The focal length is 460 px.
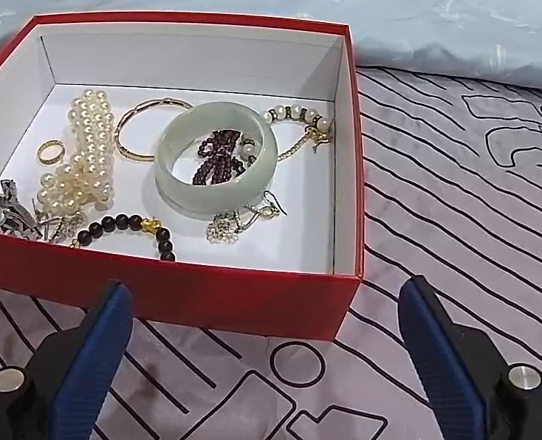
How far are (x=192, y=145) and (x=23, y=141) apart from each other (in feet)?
0.416

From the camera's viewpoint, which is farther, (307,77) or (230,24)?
(307,77)

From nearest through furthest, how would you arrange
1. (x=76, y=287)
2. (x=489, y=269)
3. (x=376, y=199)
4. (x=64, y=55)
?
(x=76, y=287)
(x=489, y=269)
(x=376, y=199)
(x=64, y=55)

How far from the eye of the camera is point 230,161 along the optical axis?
10.81 inches

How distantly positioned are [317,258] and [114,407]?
0.132 m

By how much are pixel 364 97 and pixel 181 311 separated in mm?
209

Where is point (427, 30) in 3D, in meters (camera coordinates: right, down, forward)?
(0.131, -0.153, 0.338)

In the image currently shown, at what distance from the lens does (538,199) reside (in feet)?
0.878

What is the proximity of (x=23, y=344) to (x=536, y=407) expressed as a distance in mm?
227

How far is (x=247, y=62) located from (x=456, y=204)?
16.8cm

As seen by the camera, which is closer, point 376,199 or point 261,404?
point 261,404

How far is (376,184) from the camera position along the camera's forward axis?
0.906 feet

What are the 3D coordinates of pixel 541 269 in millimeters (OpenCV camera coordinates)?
(160, 33, 237)

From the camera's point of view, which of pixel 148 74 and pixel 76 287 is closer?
pixel 76 287

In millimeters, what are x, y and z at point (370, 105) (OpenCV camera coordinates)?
(72, -82, 319)

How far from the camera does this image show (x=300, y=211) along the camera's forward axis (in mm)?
266

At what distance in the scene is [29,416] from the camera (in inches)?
2.73

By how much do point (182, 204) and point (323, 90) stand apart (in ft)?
0.439

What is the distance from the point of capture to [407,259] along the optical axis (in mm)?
246

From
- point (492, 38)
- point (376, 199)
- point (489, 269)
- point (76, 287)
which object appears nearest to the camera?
point (76, 287)

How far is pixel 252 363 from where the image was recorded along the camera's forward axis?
21.2cm

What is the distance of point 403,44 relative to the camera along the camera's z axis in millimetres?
327

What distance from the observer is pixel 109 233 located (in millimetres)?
251
